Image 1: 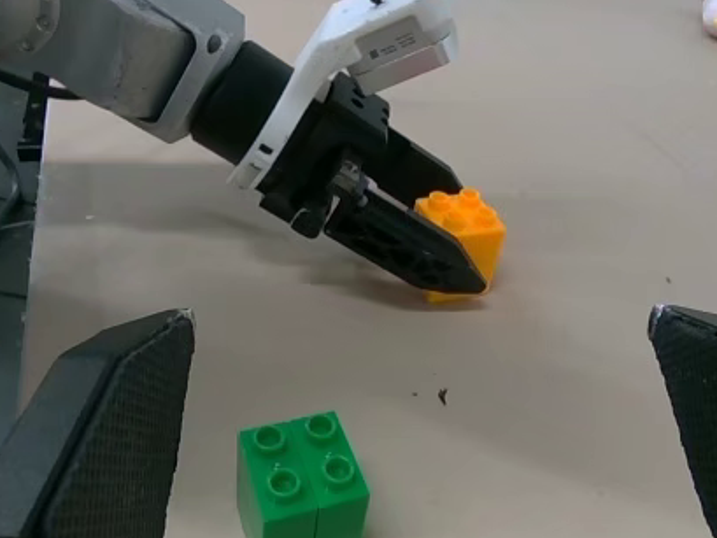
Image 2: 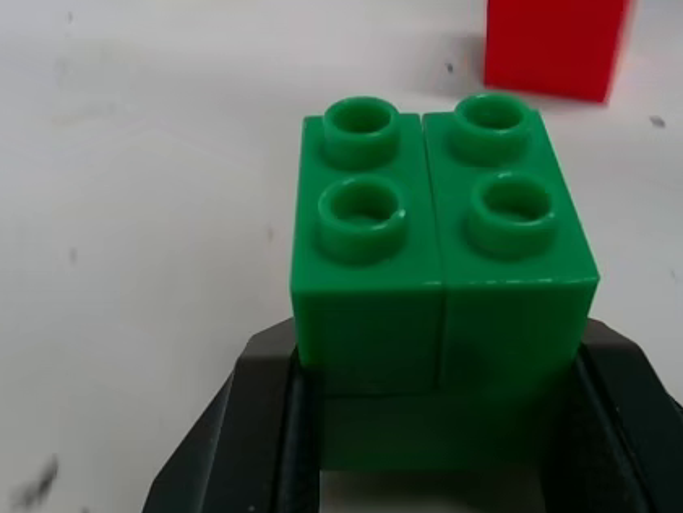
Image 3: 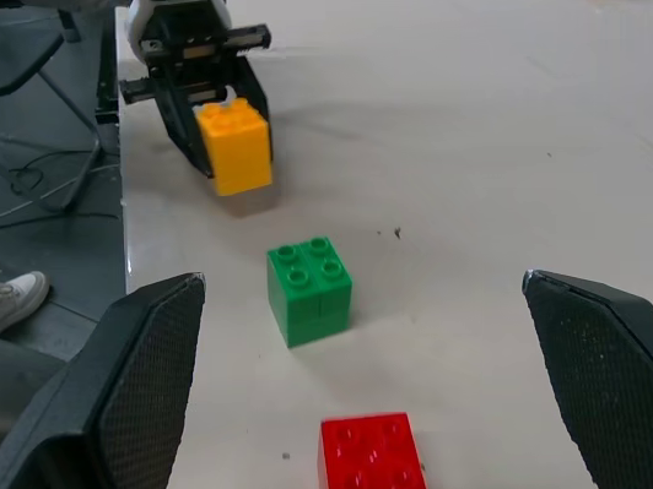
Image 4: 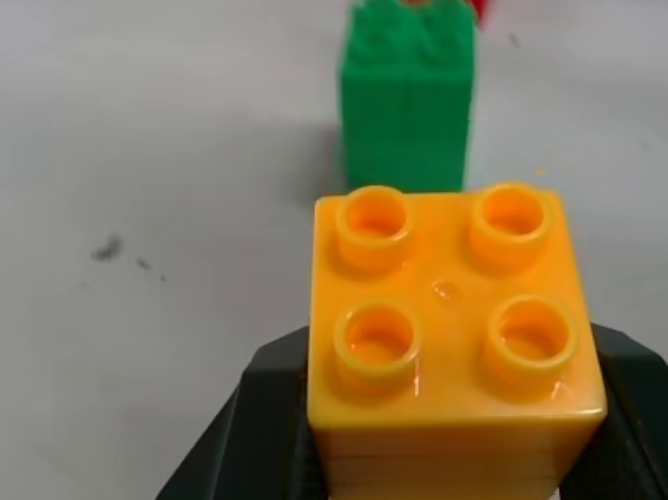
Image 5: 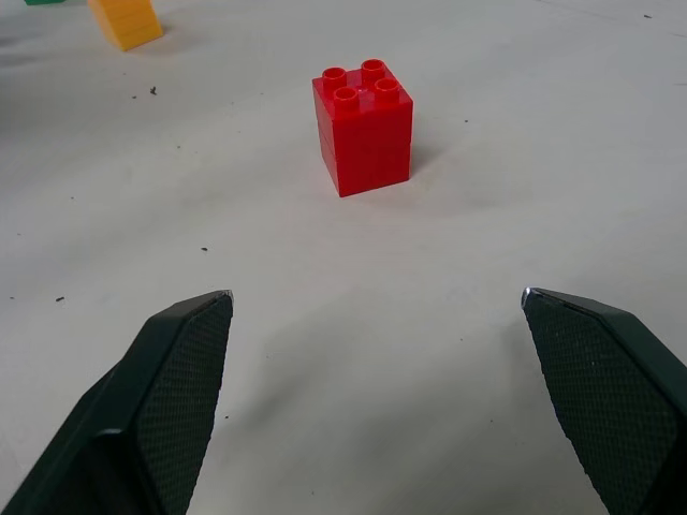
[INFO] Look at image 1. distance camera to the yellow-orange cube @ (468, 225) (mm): 300
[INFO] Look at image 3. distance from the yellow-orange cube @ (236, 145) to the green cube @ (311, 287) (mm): 91
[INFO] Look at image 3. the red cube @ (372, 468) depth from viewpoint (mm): 155
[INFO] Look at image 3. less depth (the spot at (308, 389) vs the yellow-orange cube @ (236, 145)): spot at (308, 389)
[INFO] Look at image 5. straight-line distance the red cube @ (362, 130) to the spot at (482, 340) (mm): 83
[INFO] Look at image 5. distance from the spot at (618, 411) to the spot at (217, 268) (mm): 120
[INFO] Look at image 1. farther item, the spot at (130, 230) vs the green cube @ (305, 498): spot at (130, 230)
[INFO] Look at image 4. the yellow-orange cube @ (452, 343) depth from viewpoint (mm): 75
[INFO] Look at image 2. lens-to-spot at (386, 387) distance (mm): 79
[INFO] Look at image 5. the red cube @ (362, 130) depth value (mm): 153
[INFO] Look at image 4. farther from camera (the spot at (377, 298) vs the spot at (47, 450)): spot at (47, 450)
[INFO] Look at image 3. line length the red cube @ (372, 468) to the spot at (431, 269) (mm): 128
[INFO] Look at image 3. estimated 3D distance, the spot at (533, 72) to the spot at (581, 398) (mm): 433
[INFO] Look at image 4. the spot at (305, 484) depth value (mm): 67
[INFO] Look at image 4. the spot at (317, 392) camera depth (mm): 73
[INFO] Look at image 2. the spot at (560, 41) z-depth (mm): 144
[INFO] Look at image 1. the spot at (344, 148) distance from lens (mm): 270
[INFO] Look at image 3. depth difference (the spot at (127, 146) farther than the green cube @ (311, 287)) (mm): 128
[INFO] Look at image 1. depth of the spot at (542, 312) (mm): 310
